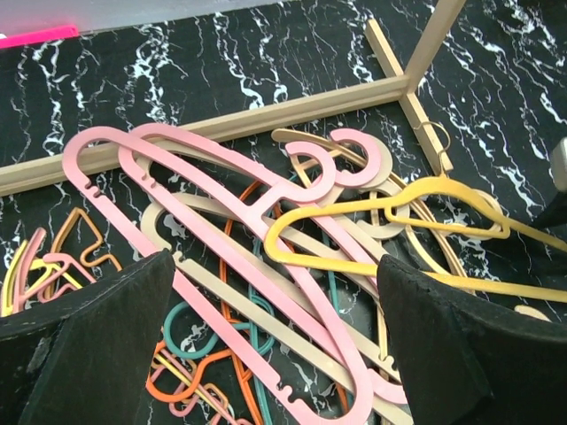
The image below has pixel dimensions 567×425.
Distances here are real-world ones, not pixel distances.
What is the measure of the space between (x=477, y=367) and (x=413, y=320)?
3.4 centimetres

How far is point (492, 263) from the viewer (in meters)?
0.416

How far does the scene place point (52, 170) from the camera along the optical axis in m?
0.415

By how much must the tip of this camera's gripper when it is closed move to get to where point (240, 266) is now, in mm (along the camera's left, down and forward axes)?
(36, 34, 212)

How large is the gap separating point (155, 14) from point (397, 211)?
487 millimetres

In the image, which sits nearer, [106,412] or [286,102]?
[106,412]

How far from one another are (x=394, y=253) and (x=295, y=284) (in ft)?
0.443

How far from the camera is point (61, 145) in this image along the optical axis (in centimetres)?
46.7

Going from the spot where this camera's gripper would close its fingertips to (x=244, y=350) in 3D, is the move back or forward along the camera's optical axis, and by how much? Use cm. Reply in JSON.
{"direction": "forward", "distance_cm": 18.1}

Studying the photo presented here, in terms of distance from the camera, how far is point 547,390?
56 mm

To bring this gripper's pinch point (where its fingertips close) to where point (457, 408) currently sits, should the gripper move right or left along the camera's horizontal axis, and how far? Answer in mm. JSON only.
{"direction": "right", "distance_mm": 44}

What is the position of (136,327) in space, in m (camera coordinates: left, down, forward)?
(0.046, 0.036, 0.112)

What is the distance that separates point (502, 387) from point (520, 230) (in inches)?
16.52

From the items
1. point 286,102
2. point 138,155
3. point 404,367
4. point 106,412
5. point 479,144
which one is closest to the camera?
point 106,412

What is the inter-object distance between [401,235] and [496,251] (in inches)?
4.61

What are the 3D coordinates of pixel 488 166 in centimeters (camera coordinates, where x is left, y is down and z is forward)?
(-28.6, -6.6, 46.4)

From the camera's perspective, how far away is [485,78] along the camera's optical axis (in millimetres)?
519

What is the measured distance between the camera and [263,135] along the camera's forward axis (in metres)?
0.477

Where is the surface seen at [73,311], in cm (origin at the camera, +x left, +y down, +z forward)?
(4.9, 2.3, 8.2)

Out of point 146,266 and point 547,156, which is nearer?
point 146,266

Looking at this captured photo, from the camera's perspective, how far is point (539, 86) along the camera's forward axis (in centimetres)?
51.4

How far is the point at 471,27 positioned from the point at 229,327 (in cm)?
59.2

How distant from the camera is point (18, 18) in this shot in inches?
20.59

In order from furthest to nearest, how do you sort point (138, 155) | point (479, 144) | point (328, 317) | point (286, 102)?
point (479, 144), point (286, 102), point (138, 155), point (328, 317)

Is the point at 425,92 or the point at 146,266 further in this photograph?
the point at 425,92

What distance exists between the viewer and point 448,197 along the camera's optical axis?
447mm

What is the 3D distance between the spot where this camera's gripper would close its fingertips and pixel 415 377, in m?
0.070
